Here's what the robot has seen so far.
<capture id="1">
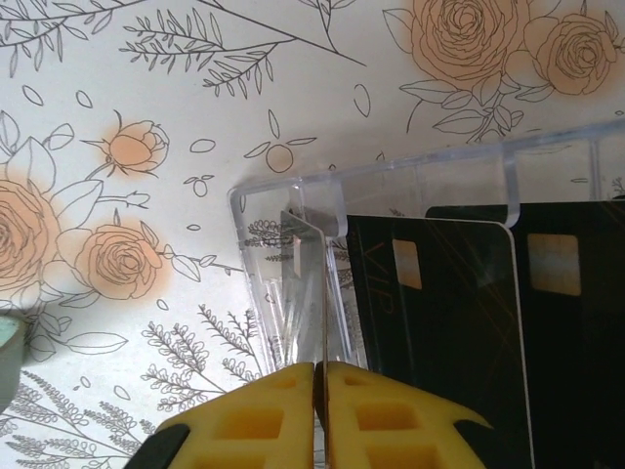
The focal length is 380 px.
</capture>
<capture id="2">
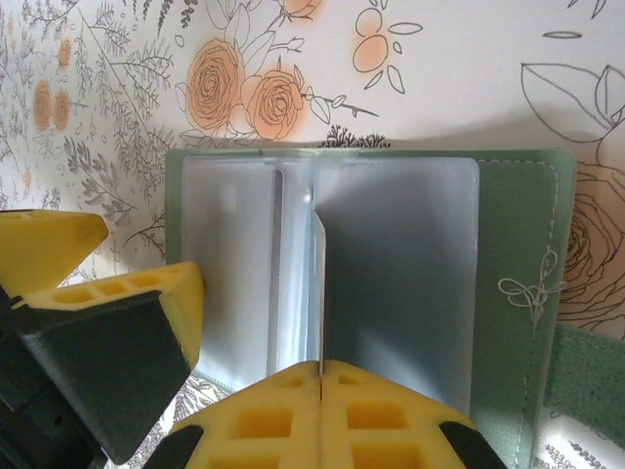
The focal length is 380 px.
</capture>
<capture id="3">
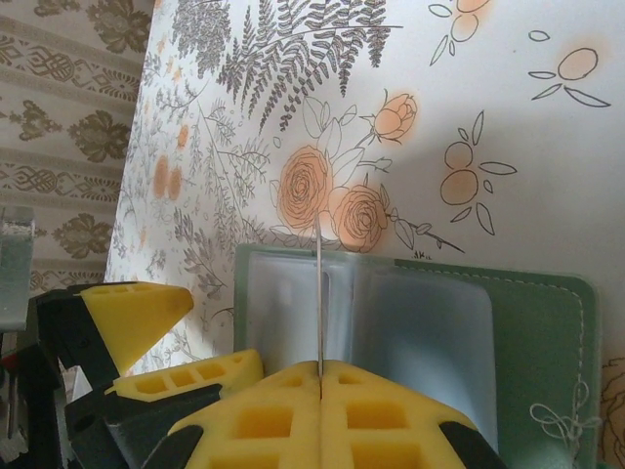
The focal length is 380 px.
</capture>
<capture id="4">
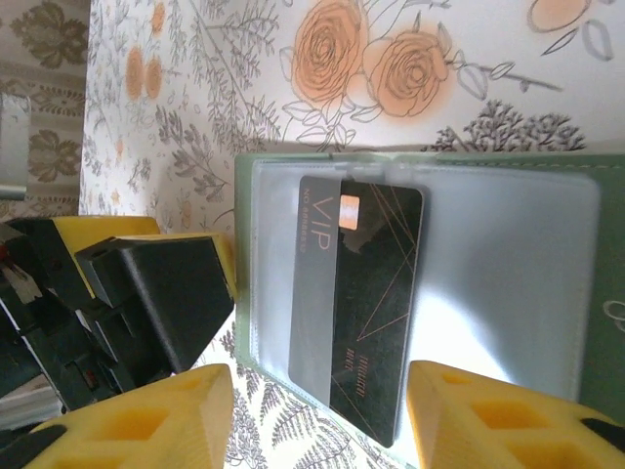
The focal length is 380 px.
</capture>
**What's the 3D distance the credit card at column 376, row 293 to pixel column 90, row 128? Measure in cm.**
39.4 cm

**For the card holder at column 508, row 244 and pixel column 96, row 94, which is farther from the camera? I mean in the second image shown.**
pixel column 96, row 94

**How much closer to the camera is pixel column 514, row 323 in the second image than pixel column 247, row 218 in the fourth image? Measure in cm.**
9.7 cm

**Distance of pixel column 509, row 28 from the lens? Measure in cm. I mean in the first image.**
12.7 cm

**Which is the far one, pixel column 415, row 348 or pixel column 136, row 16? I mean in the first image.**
pixel column 136, row 16

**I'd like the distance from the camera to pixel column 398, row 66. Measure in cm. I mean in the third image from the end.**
11.5 cm

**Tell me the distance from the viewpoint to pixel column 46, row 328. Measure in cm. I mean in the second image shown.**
9.8 cm

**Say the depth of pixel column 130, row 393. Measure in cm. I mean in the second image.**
12.0 cm

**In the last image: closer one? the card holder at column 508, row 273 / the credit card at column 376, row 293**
the card holder

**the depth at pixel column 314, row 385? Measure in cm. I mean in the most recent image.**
16.1 cm

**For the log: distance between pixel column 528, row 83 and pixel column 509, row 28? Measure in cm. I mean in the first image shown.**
1.9 cm

